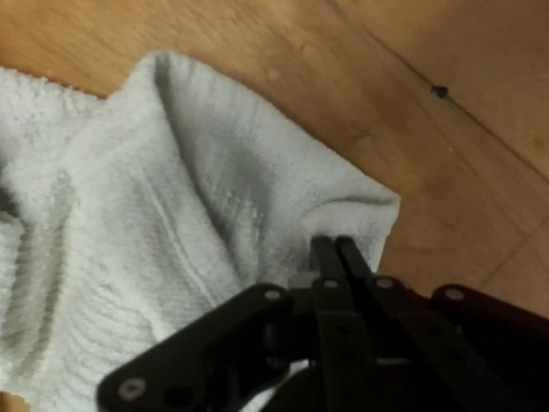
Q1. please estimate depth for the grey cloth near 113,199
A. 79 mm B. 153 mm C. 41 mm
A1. B. 153 mm

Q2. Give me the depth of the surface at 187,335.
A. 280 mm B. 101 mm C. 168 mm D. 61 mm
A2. B. 101 mm

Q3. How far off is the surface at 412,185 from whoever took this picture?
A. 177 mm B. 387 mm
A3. A. 177 mm

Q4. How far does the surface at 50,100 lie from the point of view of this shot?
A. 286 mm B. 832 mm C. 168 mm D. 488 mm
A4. C. 168 mm

